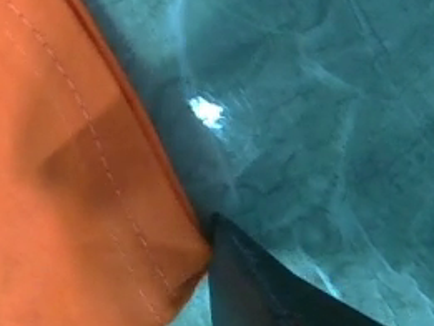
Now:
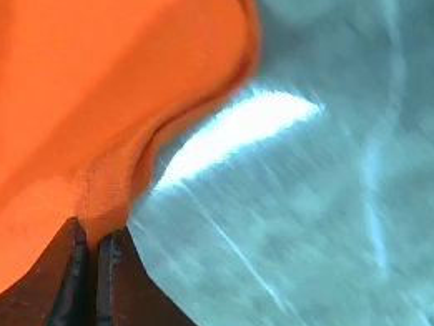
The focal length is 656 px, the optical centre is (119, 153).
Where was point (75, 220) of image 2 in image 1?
on the gripper
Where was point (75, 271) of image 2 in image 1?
on the gripper
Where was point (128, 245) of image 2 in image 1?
on the gripper
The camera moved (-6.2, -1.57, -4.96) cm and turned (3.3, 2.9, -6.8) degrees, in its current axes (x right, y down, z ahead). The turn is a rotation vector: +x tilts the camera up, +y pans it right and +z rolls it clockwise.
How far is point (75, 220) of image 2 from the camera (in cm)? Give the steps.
Same point in image 1: it moves with the camera, so can't triangulate
Estimated depth ≈ 14.1 cm
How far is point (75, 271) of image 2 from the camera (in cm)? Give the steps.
Same point in image 1: it moves with the camera, so can't triangulate
Estimated depth ≈ 10.7 cm
